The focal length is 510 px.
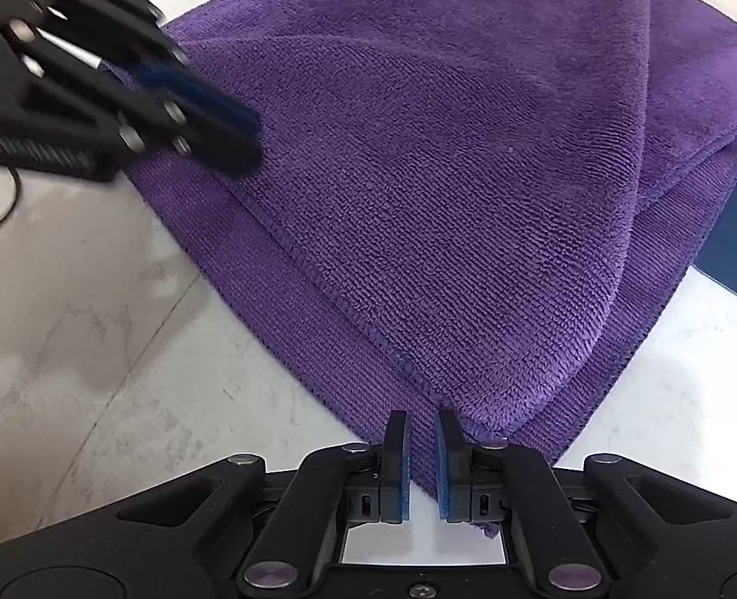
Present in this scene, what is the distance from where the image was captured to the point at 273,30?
236mm

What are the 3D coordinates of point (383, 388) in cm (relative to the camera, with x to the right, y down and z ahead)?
(0.5, 2.9, 16.6)

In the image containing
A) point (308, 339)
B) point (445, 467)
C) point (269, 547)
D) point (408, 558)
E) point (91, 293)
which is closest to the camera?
point (269, 547)

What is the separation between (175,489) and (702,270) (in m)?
0.189

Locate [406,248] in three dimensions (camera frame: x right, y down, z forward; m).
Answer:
(0.013, -0.018, 0.178)

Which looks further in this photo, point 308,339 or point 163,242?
point 163,242

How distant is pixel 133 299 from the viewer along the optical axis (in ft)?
0.663

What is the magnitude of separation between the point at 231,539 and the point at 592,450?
124 millimetres

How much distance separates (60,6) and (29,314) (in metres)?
0.140

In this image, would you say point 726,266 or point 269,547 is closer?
point 269,547

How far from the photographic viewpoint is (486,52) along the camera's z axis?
0.211 metres

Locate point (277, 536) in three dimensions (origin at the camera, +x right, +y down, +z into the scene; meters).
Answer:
(-0.013, 0.032, 0.065)

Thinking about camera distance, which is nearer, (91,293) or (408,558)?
(408,558)

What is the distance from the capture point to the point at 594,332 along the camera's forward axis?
0.152 meters

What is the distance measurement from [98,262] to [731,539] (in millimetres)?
242

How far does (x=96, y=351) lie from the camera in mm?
196

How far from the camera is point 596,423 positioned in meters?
0.155

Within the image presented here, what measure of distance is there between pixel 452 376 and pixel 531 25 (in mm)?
174

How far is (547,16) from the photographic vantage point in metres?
0.216

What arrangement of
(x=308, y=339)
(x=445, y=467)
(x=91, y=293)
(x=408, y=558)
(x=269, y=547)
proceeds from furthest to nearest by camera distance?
(x=91, y=293)
(x=308, y=339)
(x=408, y=558)
(x=445, y=467)
(x=269, y=547)

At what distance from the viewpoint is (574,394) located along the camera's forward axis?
0.514 feet

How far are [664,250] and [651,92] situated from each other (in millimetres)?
81

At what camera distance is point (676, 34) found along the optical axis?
8.28 inches
